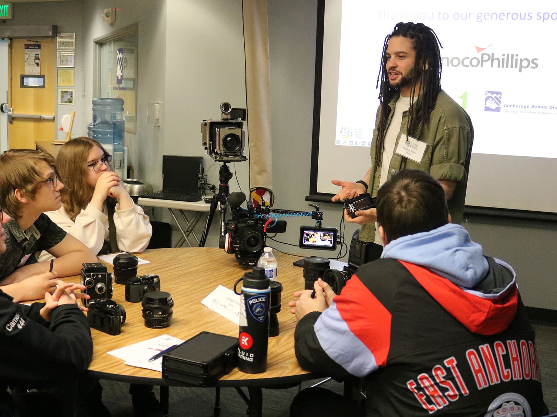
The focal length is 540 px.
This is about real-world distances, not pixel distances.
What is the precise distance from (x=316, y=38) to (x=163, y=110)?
4.60 ft

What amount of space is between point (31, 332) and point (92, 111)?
250 inches

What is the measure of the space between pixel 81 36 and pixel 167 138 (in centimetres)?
391

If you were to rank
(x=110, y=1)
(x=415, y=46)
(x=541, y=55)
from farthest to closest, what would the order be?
(x=110, y=1)
(x=541, y=55)
(x=415, y=46)

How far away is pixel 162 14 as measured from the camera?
4.54 metres

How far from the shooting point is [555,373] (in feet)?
10.6

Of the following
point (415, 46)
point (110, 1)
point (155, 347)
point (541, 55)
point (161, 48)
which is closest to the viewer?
point (155, 347)

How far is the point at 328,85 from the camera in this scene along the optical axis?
426 centimetres

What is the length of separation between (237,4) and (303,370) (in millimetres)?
3642

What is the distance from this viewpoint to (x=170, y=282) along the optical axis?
84.4 inches

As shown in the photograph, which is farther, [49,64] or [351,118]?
[49,64]

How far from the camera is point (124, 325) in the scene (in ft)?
5.51

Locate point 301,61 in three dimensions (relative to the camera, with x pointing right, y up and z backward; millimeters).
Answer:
(180, 1181, -4373)

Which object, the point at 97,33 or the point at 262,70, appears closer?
the point at 262,70

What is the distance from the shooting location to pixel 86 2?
723cm

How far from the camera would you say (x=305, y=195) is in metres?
4.52

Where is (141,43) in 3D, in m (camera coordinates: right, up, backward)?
(-1.30, 1.57, -5.13)

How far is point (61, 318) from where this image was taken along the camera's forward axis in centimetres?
144

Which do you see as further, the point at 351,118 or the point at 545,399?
the point at 351,118

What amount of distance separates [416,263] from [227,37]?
3603 mm

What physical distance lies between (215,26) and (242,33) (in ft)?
0.77

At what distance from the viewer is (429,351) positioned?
1232 mm

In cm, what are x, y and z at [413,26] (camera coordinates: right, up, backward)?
(65, 88, -265)
